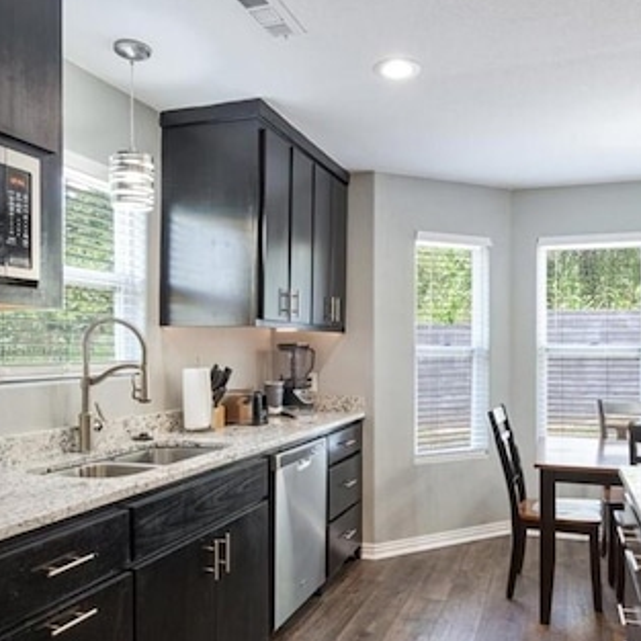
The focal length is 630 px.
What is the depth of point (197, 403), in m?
3.02
